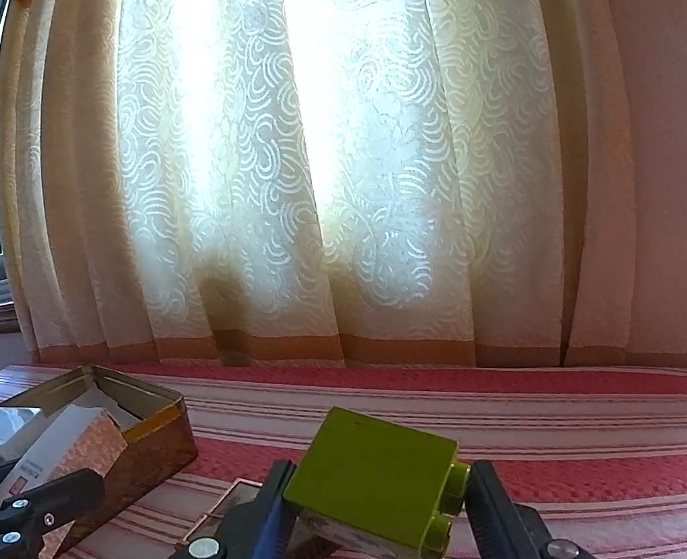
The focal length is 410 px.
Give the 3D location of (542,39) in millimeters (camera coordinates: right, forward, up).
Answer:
(194, 342, 266)

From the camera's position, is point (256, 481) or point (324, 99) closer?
point (256, 481)

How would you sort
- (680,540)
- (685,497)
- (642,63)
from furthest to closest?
(642,63) → (685,497) → (680,540)

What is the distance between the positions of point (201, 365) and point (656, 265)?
1.879 feet

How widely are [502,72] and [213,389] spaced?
468 millimetres

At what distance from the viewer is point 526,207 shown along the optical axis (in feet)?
1.303

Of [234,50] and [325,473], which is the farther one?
[234,50]

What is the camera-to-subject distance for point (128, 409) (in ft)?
1.184

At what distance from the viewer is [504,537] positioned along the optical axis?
6.8 centimetres

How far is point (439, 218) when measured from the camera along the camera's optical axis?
40.8 cm

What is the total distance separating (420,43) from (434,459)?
1.326 ft

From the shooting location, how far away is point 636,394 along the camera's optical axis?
340 mm

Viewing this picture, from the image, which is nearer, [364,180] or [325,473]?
[325,473]

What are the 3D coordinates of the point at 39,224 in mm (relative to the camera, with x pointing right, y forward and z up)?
(-454, 489, 109)

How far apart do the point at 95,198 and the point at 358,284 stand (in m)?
0.364

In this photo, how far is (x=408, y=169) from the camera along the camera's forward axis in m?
0.402

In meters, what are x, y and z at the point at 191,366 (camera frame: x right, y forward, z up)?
(-0.200, 0.502, -0.106)

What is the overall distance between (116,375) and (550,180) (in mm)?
485

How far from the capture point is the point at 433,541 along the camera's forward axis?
7.9 centimetres

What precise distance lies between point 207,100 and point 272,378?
34.7 centimetres

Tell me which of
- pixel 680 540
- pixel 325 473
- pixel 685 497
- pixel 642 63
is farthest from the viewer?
pixel 642 63

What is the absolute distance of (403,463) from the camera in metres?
0.094

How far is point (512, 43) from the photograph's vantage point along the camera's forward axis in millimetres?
359
